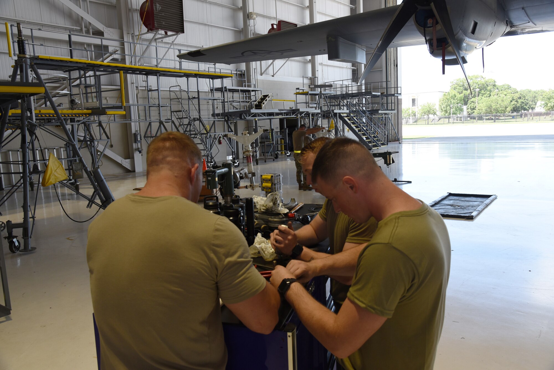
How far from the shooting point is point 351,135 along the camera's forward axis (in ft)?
78.4

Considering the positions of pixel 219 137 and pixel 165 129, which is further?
pixel 219 137

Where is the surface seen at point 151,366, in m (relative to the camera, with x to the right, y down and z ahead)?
(-0.43, 0.62, 1.27)

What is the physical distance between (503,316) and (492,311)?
0.09 meters

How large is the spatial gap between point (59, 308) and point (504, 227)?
533cm

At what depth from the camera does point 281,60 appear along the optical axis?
18406mm

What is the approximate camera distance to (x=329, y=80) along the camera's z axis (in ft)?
72.8

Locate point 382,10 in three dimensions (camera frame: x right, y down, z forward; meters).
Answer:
(1.59, -2.63, 5.62)

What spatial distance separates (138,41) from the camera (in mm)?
12961

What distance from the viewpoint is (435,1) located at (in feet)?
14.6

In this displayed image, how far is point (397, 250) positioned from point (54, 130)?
12.8 m

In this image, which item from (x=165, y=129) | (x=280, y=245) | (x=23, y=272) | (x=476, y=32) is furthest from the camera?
(x=165, y=129)

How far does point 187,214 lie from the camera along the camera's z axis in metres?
1.25

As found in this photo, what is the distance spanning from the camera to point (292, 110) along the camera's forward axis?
15.9 metres

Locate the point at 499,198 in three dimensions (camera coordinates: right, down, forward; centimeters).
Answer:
(395, 25, 661)

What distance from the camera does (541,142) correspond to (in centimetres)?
1697

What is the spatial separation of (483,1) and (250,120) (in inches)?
511

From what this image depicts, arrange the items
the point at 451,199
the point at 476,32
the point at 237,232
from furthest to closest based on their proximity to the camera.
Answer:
the point at 451,199
the point at 476,32
the point at 237,232

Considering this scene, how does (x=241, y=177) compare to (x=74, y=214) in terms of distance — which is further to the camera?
(x=74, y=214)

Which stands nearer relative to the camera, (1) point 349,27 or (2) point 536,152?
(1) point 349,27

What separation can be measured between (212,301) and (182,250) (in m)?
0.23

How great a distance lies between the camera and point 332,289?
220 cm

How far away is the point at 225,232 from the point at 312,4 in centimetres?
2107
